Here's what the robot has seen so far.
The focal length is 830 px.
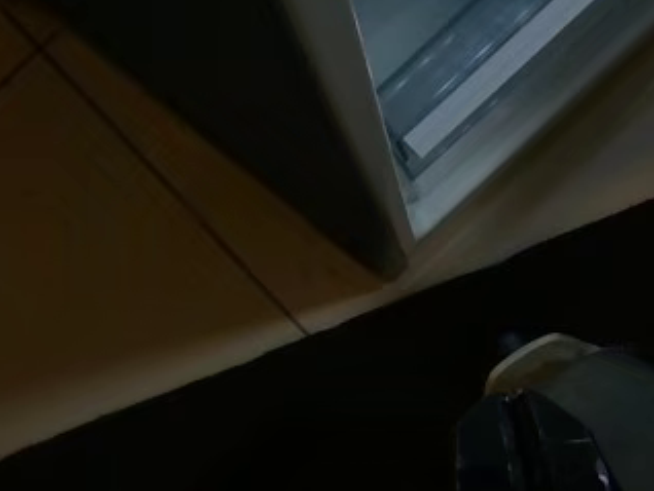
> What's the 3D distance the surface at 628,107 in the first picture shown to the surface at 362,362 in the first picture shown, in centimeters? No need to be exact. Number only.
29
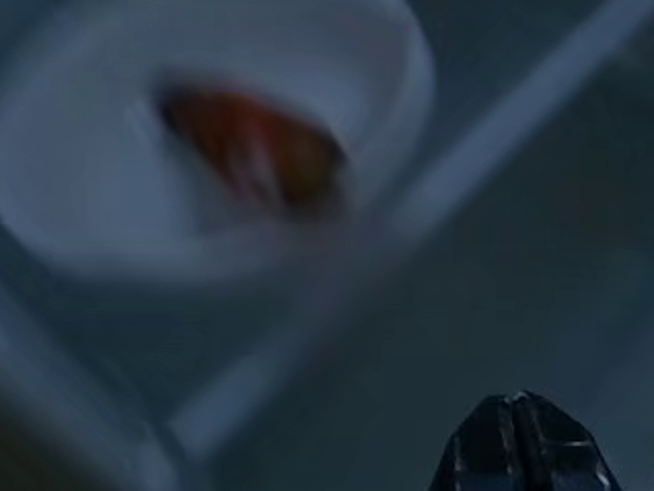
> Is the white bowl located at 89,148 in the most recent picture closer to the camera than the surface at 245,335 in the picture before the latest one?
yes
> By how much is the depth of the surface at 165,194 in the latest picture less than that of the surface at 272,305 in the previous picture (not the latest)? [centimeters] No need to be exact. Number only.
38
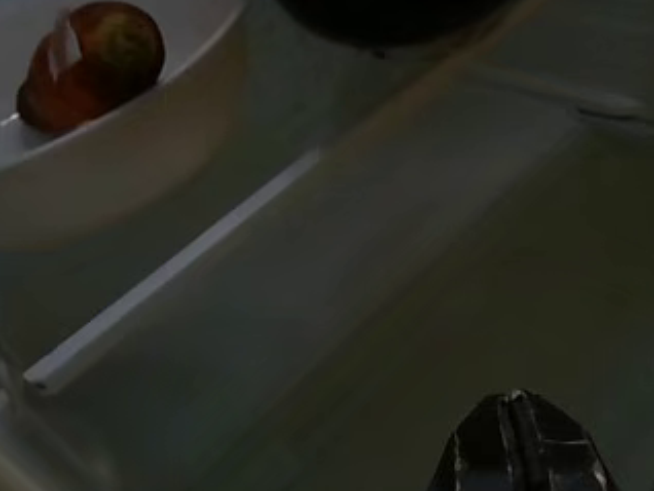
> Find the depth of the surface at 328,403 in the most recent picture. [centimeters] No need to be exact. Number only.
57
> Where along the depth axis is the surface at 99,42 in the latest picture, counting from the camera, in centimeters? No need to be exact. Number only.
25
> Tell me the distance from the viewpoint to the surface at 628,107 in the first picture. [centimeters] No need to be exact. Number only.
63
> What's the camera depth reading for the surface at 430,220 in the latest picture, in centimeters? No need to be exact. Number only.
62
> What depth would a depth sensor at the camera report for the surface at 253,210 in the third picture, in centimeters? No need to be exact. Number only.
29
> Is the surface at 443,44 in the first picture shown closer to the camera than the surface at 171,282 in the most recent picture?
no
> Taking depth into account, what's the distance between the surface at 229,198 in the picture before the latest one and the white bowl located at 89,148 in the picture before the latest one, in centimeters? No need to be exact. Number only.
7
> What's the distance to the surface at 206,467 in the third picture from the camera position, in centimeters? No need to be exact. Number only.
53
